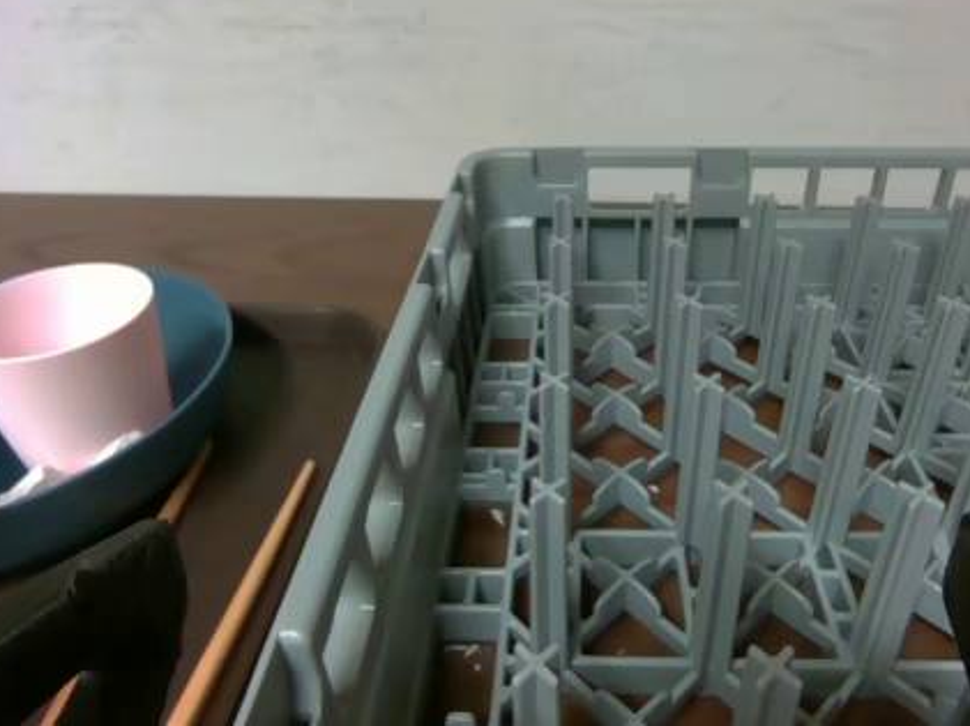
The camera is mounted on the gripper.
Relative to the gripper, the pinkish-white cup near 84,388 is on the left.
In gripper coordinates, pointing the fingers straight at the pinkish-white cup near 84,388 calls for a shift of 18.8 centimetres to the left and 7.6 centimetres down.
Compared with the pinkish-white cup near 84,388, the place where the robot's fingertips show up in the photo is lower.
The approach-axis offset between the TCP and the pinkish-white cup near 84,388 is 17.5 centimetres.
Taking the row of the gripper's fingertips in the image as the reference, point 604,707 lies below it.
